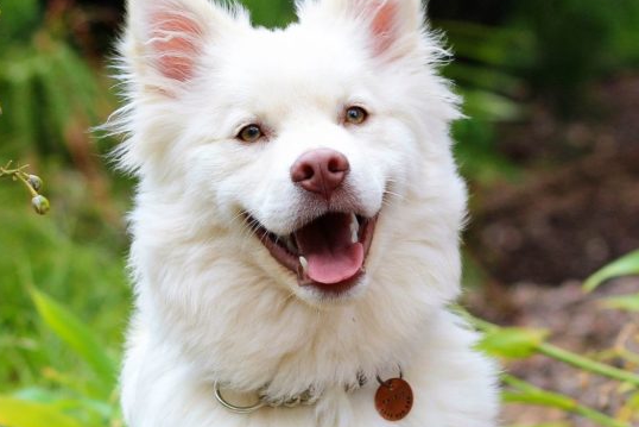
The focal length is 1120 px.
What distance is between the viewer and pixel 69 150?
6.50m

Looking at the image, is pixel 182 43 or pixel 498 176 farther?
pixel 498 176

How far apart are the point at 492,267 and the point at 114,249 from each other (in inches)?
101

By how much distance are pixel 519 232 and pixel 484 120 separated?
0.87 m

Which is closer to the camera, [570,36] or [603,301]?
[603,301]

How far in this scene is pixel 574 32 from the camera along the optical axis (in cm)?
1013

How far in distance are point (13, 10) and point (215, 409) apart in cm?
762

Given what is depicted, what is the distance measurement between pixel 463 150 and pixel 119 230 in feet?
9.58

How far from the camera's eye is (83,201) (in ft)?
19.9

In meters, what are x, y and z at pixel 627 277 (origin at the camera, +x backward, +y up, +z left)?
(-6.95, -0.39, -1.89)

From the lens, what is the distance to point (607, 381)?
521 cm

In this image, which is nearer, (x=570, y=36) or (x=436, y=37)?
(x=436, y=37)

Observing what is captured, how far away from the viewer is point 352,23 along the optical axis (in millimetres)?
2534

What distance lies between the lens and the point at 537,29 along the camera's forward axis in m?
10.0

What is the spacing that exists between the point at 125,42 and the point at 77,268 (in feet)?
8.94

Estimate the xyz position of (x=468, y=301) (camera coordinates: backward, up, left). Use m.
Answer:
(-6.35, -0.50, -0.84)

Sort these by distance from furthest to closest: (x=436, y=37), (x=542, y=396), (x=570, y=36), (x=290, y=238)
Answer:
(x=570, y=36) → (x=542, y=396) → (x=436, y=37) → (x=290, y=238)

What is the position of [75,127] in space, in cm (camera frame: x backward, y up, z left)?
(-620, 48, 136)

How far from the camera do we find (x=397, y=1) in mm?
2570

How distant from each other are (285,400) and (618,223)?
585 cm

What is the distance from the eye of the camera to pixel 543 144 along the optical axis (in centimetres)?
925

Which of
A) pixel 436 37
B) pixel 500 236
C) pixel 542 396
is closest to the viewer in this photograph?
pixel 436 37

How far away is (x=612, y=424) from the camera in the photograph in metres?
3.23
